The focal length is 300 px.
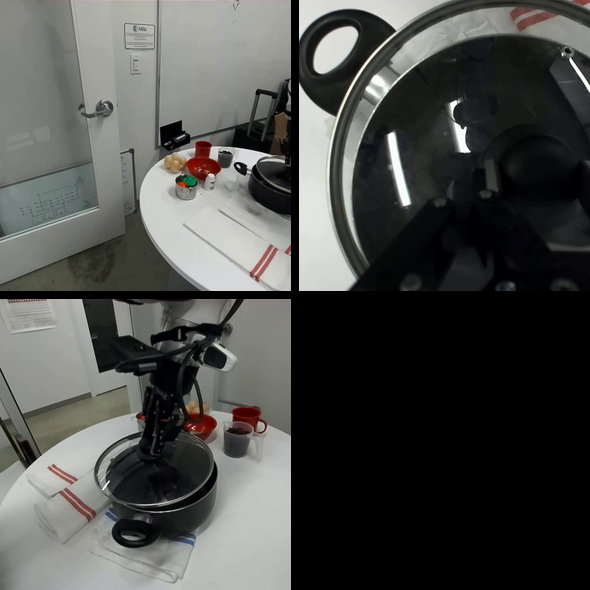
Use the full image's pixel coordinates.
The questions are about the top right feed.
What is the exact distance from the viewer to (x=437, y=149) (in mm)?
192

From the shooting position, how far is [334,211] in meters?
0.199

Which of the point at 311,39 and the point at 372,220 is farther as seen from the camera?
the point at 311,39

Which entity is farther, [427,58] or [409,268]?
[427,58]

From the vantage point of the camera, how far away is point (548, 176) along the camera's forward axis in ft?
0.479

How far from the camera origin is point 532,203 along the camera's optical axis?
14.8 centimetres

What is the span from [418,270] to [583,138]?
146 mm

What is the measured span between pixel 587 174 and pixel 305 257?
1.012 feet

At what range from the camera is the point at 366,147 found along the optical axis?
198 millimetres

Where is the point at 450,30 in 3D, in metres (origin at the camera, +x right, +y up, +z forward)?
(0.005, 0.080, 0.208)

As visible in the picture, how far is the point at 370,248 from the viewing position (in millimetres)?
197

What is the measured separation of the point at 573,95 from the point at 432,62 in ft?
0.314

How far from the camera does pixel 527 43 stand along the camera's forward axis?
7.59 inches

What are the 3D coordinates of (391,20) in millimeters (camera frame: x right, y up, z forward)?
(-56, 136, 334)

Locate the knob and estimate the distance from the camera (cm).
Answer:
(541,168), 14.7 cm

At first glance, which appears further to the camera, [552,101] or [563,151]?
[552,101]

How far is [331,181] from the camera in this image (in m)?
0.199

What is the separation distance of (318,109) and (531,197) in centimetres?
26.7
